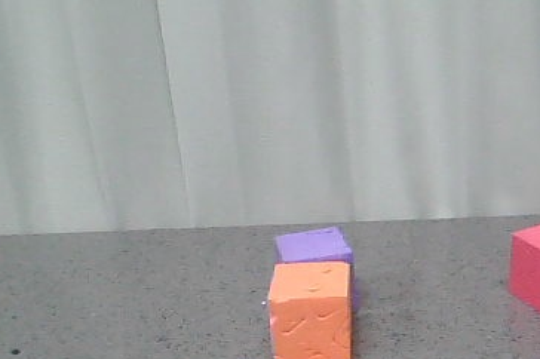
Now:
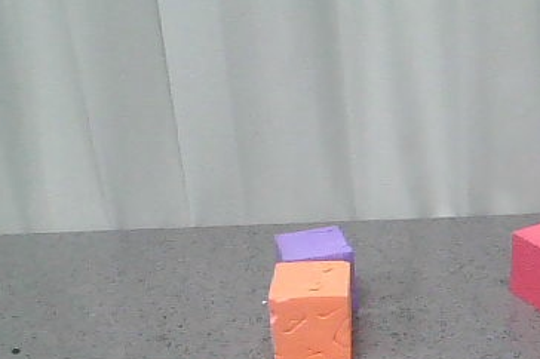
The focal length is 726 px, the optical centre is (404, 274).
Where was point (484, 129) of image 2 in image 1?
[483, 131]
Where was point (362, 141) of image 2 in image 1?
[362, 143]
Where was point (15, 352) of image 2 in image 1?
[15, 352]
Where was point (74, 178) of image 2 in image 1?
[74, 179]
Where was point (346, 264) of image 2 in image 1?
[345, 265]
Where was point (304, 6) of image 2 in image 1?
[304, 8]
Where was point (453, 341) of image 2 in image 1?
[452, 342]
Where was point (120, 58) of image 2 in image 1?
[120, 59]
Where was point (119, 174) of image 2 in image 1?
[119, 175]
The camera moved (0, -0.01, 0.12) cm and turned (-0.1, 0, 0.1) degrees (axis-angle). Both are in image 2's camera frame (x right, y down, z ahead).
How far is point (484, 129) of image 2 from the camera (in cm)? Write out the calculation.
In image 1: (483, 131)
Lens distortion: small
With the camera's turn undone = (483, 131) rotated by (0.1, 0, -0.1) degrees = (483, 130)
Shift in x = 483 − 484 = -1 px, too small to triangulate
Estimated depth ≈ 78.8 cm
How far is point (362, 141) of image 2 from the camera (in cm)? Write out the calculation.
In image 1: (362, 143)
Lens distortion: small
With the camera's turn undone = (362, 143) rotated by (0.1, 0, -0.1) degrees = (362, 142)
Shift in y = 142 − 141 = 1 px, too small to triangulate
Estimated depth ≈ 79.8 cm
